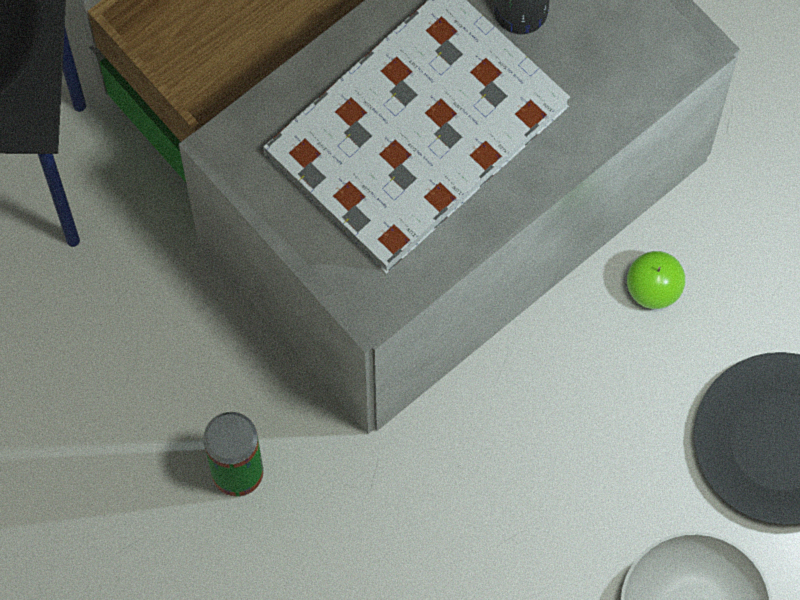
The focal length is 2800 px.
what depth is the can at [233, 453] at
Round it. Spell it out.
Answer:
Two hundred seventy-three centimetres
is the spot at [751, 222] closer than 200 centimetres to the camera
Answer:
No
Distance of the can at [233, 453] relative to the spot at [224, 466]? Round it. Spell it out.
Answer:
Two centimetres
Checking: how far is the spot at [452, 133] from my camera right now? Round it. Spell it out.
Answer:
Two hundred sixty-six centimetres
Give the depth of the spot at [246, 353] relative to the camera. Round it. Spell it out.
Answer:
Two hundred ninety centimetres
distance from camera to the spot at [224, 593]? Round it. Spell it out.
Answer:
Two hundred eighty-two centimetres
